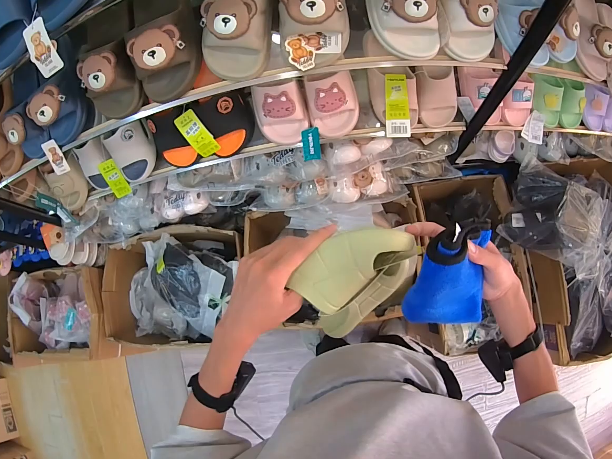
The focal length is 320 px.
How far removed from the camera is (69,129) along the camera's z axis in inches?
19.37

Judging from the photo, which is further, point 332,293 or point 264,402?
point 264,402

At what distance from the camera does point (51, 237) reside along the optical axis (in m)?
0.885

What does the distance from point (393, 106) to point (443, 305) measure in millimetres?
468

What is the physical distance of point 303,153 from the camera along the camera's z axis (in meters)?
0.772

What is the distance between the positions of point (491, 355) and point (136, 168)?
2.818 ft

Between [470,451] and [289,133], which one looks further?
[289,133]

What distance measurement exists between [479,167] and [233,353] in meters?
1.016

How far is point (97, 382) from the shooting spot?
1578 millimetres

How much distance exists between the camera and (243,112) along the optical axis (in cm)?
69.6

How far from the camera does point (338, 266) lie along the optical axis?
1.158 ft

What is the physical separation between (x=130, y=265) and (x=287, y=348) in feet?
2.814

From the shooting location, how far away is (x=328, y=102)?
63.2 cm

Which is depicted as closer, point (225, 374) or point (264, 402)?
point (225, 374)

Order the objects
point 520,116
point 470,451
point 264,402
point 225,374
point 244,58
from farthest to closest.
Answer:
point 264,402
point 520,116
point 244,58
point 225,374
point 470,451

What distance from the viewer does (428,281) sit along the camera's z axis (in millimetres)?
330

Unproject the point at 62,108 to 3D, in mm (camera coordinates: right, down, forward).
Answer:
(-456, -246, 451)

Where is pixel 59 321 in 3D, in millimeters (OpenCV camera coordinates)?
(-1027, 353, 1008)

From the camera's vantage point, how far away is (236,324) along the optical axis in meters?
0.362

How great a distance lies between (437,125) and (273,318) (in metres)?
0.603

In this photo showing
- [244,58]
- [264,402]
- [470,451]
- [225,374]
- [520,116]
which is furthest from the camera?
[264,402]

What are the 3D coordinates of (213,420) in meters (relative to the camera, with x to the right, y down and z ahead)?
(-0.132, 0.269, 0.387)

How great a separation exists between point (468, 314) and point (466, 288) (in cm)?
4.9
